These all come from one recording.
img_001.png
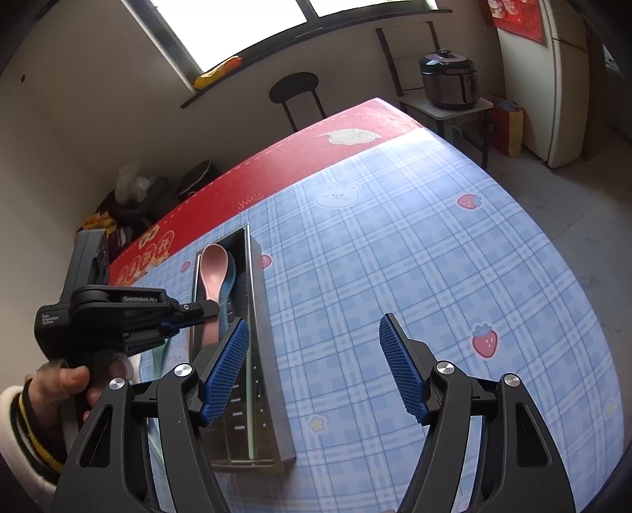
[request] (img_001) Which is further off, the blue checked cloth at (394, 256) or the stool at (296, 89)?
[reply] stool
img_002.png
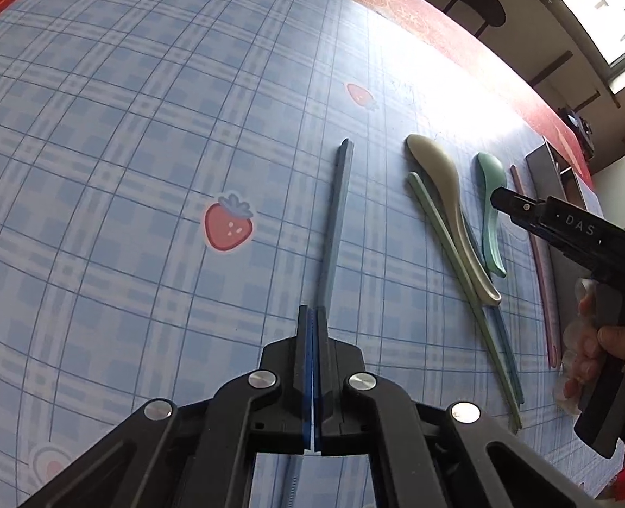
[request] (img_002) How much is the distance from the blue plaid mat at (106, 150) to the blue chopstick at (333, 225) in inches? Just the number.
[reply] 5.1
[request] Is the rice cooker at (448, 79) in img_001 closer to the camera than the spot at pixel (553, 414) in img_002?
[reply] Nope.
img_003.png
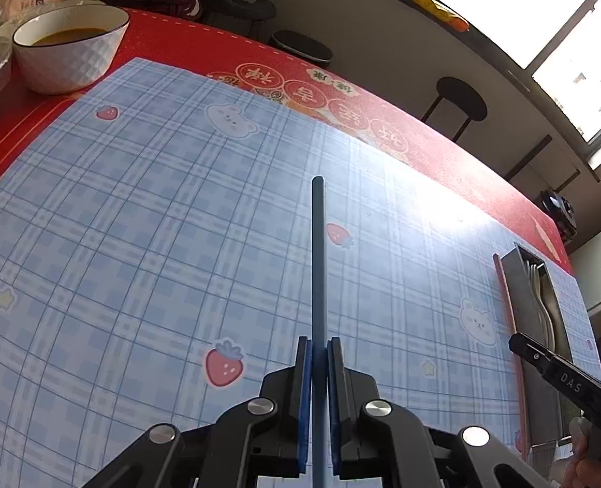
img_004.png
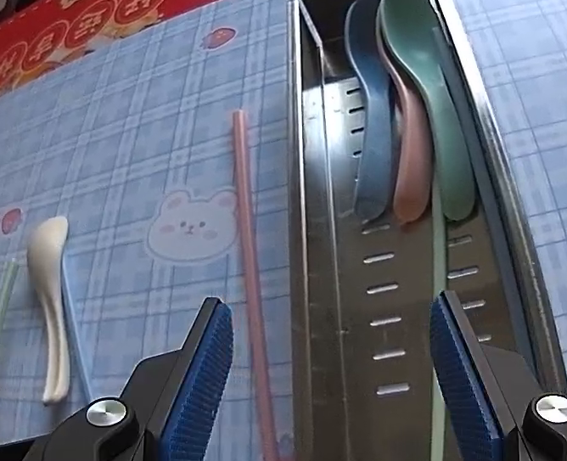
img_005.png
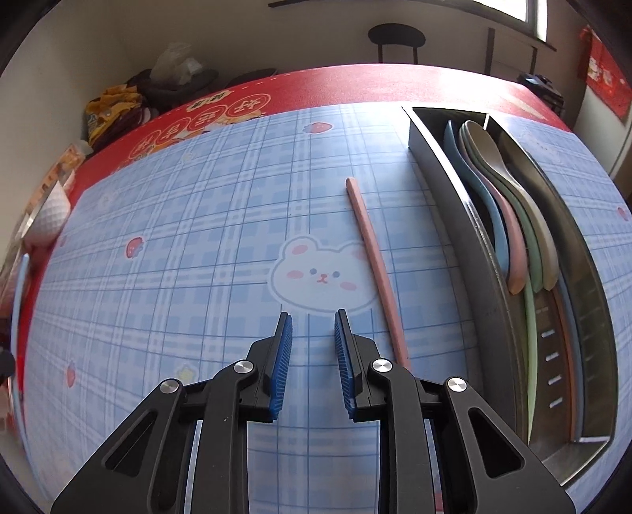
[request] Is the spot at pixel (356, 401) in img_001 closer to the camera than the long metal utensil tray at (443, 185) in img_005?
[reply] Nope.
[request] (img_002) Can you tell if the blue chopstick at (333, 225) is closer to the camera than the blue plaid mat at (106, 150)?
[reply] Nope.
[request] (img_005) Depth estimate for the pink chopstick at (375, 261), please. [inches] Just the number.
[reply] 5.5
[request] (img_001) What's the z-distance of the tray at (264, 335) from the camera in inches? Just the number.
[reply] 9.0
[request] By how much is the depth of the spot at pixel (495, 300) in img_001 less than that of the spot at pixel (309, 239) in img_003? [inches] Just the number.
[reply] 4.2
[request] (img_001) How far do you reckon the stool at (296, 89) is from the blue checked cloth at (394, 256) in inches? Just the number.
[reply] 41.1
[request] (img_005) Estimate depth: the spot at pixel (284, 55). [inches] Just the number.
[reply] 31.4
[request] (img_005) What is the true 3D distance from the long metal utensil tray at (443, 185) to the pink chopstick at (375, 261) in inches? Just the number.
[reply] 2.6
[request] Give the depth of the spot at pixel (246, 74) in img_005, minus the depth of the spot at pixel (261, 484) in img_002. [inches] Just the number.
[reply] 28.8
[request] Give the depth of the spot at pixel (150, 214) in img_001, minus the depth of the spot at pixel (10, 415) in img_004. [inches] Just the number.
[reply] 32.5
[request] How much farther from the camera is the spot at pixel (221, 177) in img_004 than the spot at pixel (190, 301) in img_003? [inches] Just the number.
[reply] 4.4
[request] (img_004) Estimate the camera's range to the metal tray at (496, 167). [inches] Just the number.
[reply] 7.8
